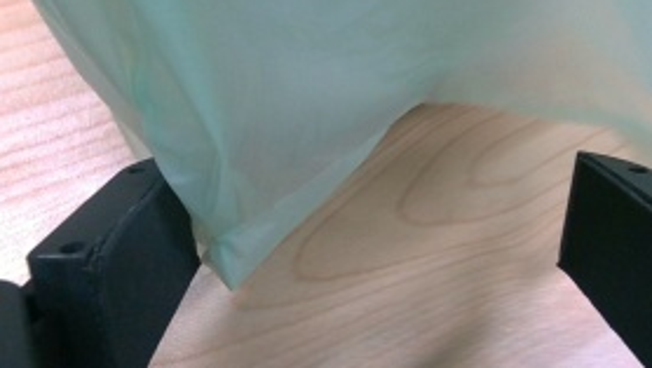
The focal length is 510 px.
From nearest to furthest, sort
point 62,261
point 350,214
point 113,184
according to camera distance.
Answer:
point 62,261
point 113,184
point 350,214

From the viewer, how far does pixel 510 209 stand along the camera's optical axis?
13.3 cm

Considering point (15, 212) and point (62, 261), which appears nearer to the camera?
point (62, 261)

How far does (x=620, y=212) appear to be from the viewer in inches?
3.23

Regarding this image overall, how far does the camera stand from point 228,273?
0.366 feet

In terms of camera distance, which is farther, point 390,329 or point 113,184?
point 390,329

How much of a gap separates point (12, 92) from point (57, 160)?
26 millimetres

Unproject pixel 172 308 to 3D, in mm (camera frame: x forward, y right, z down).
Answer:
(88, -26, 21)

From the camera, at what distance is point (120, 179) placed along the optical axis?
0.088 meters

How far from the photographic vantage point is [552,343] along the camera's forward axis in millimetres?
121

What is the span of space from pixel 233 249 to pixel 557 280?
0.266 feet

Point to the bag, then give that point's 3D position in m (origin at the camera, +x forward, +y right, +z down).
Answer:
(231, 259), at (0.105, -0.019, 0.015)

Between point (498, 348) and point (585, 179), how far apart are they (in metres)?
0.049

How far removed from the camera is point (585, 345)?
12.0 cm

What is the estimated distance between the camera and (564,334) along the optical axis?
0.121 m

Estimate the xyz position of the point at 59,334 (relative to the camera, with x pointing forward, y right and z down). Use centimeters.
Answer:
(6.9, -3.6, 2.0)

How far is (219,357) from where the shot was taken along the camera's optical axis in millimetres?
114
